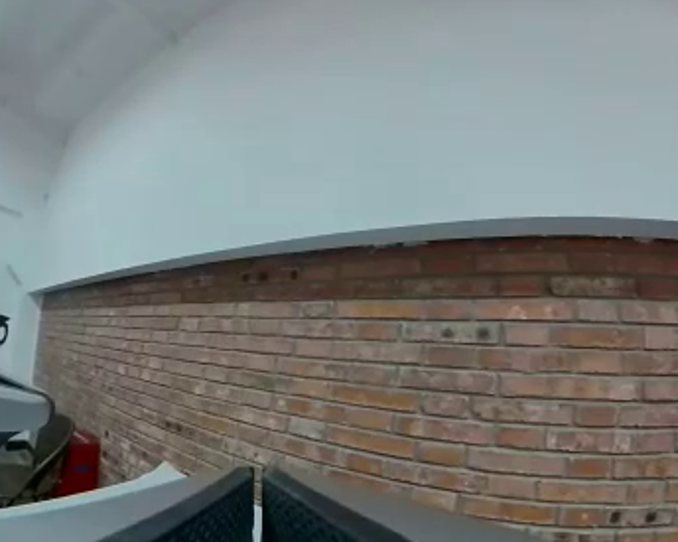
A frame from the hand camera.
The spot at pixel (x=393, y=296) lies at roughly 82.7 centimeters from the camera.
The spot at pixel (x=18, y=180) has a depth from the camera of 175.7 centimeters.
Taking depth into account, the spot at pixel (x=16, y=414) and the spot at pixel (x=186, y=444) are 102.2 centimeters apart.
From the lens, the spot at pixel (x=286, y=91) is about 102.0 centimeters away.
